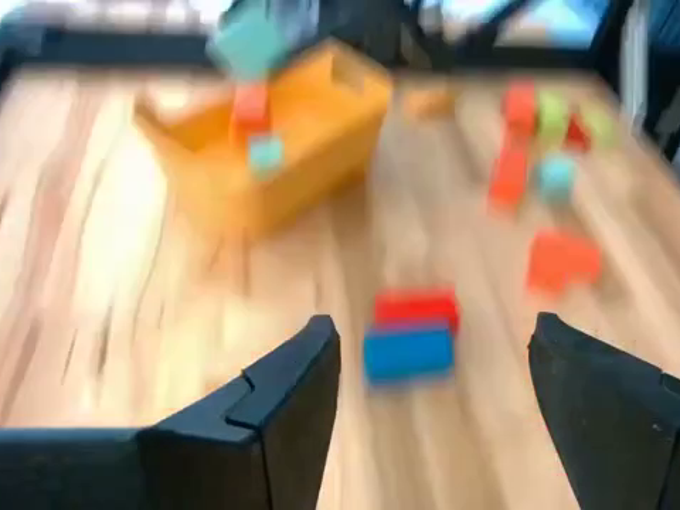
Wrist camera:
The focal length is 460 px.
Before I go further, how long is the blue block at (407, 349)?
A. 4.0 centimetres
B. 9.7 centimetres
C. 6.2 centimetres
D. 15.1 centimetres
C
Estimate the blue block at (407, 349)'s real width, not how big it looks in the image.
A. 3.7 centimetres
B. 13.5 centimetres
C. 25.5 centimetres
D. 7.1 centimetres
A
How wide do my fingers need to spread to hold the small teal block at (554, 182)?
A. 4.0 centimetres
B. 2.1 centimetres
C. 7.6 centimetres
D. 1.1 centimetres
A
Hey, which is nearer the camera, the small teal block at (554, 182) or the red block at (420, 305)?
A. the small teal block
B. the red block
B
